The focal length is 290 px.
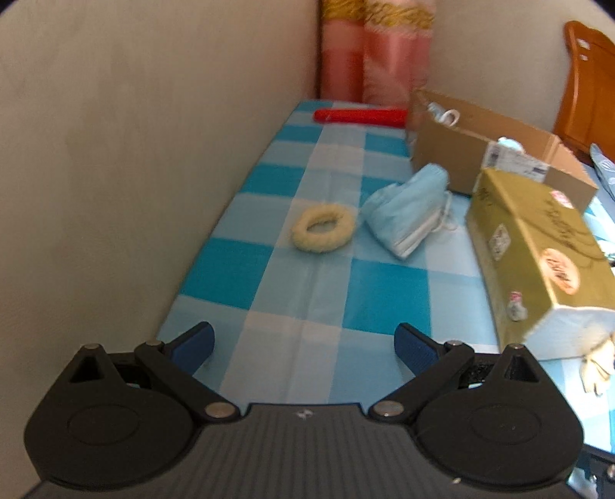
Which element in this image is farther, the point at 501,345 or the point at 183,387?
the point at 501,345

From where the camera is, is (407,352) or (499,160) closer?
(407,352)

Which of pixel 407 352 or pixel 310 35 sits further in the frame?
pixel 310 35

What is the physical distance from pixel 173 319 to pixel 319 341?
0.09 meters

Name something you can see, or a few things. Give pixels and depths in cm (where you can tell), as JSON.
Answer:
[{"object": "cream fluffy ring", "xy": [323, 227]}, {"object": "curtain", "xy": [377, 50], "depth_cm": 40.4}]

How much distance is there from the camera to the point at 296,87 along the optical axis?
39.5 cm

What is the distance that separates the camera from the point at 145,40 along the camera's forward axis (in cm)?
9.3

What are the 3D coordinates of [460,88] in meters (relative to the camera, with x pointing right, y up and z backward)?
(0.607, 0.662, -0.845)

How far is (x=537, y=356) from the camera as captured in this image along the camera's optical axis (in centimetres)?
12.9

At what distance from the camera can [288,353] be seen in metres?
0.15

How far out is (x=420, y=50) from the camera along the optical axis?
1.465ft

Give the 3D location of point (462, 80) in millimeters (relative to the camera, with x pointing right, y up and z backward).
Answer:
(610, 686, -820)

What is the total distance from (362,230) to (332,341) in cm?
9.6

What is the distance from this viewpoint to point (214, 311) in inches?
6.66

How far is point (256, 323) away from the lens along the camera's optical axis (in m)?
0.16

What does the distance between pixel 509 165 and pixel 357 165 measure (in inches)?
6.20

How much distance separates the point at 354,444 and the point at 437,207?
196 millimetres

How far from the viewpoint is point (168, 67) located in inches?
4.68
